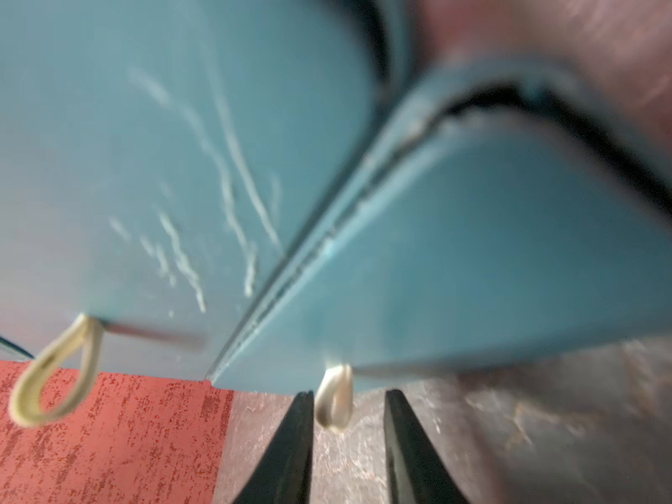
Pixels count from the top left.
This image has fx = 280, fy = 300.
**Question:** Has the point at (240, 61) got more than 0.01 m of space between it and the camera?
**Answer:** Yes

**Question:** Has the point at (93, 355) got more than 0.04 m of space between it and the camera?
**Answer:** Yes

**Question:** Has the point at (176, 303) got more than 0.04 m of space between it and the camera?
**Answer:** Yes

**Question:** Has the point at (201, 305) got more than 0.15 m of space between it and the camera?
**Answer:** No

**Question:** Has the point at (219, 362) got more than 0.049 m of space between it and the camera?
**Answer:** Yes

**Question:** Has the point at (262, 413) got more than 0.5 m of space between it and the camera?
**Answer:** No

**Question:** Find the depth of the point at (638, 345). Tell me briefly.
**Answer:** The depth is 0.061 m.

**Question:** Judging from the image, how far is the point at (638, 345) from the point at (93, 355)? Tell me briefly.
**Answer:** The distance is about 0.128 m.

